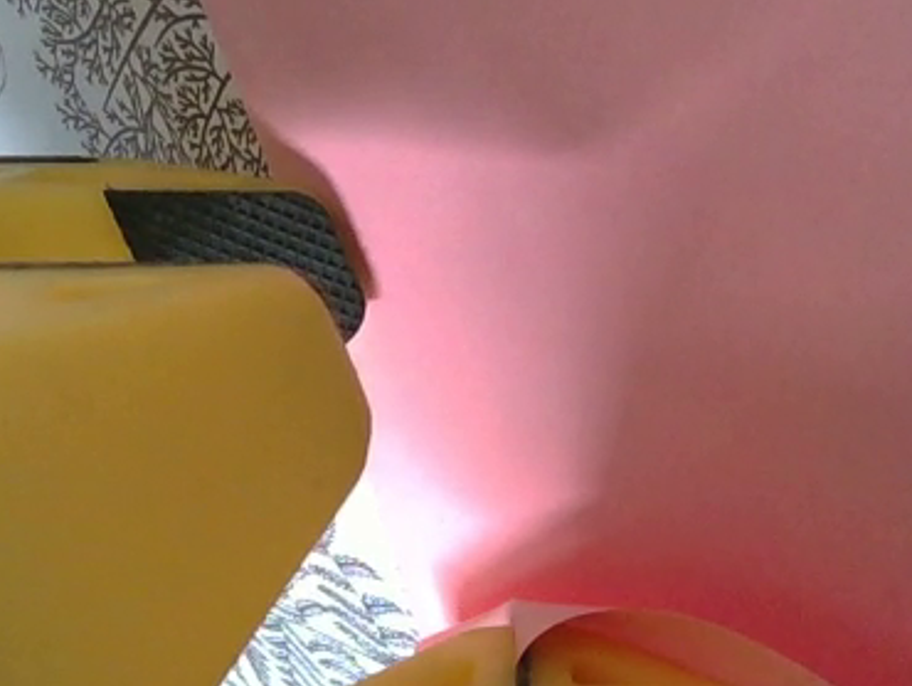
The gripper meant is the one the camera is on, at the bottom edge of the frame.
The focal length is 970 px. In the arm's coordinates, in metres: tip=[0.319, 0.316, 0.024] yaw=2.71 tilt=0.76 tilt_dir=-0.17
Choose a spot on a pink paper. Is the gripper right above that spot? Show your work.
Pink paper: pixel (785, 95)
Going straight down, the gripper lands at: (596, 598)
Offset right in the image ≈ 0.013 m
Offset up in the image ≈ 0.059 m
Image right, in the arm's axes = (cos(yaw), sin(yaw)) = (cos(2.71), sin(2.71)) = (-0.908, 0.418)
Image up, in the arm's axes = (-sin(yaw), cos(yaw)) = (-0.418, -0.908)
Move = offset right × image right + offset up × image up = 0.013 × (-0.908, 0.418) + 0.059 × (-0.418, -0.908) = (-0.036, -0.048) m
New position = tip + move = (0.319, 0.316) + (-0.036, -0.048) = (0.283, 0.268) m
Distance to move = √((-0.036)² + (-0.048)²) = 0.060 m
Lined up (within 0.02 m)? 0.060 ≥ 0.02, so no
